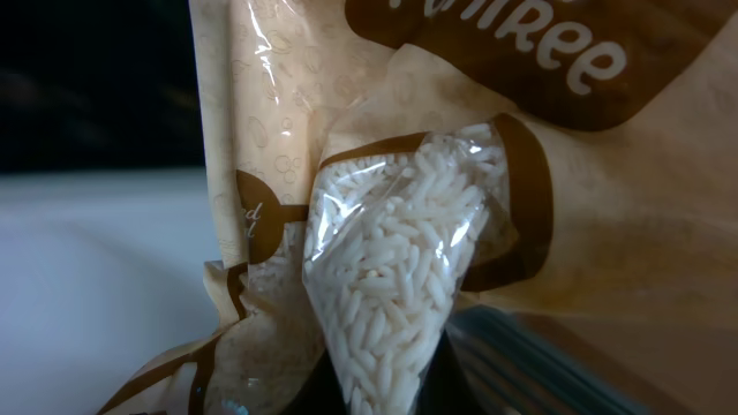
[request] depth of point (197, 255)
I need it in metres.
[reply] The camera is 0.390 m from point (197, 255).
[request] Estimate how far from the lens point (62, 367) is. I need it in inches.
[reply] Roughly 13.7 in.
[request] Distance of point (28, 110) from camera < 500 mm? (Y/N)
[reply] Y
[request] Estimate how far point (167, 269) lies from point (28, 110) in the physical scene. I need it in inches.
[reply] Around 6.9 in.
